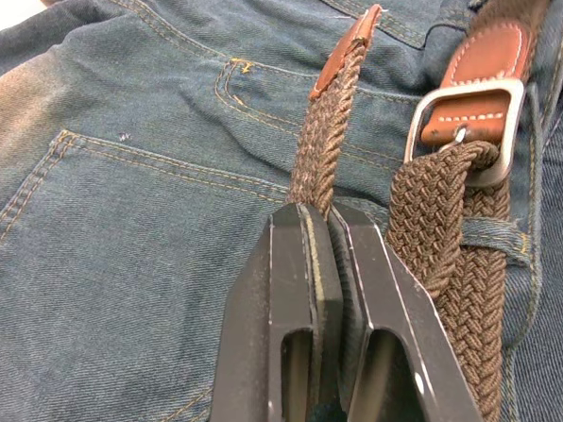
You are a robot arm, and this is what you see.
> how far away is the silver buckle at pixel (464, 128) from the camera in this shot
No need to be exact. Answer in a sentence.
The camera is 12 centimetres from the silver buckle at pixel (464, 128).
> What depth does the camera see the surface at (29, 105) at? No need to be exact. Tell me briefly.
Around 23 centimetres.
> In terms of distance from the camera, by what margin does the surface at (554, 22) exceed the surface at (317, 261)? No need to be exact. Answer in a sentence.
The surface at (554, 22) is 7 centimetres farther back.
> I need the actual distance from the silver buckle at pixel (464, 128) to the surface at (554, 22), not the on-screen one. No need to be exact. Answer in a sentence.
I get 6 centimetres.
> How far away from the viewer does the surface at (127, 81) sit? No need to be exact. Answer in a sentence.
It's about 25 centimetres away.
> The surface at (188, 31) is how far from the camera? No need to be exact. Tell me briefly.
Roughly 27 centimetres from the viewpoint.
> Need depth of the surface at (107, 79) from the camera. No need to be exact. Answer in a sentence.
The depth is 25 centimetres.
> Can you tell how far the surface at (242, 33) is from the camera? No need to be exact. Tell me briefly.
Approximately 26 centimetres.
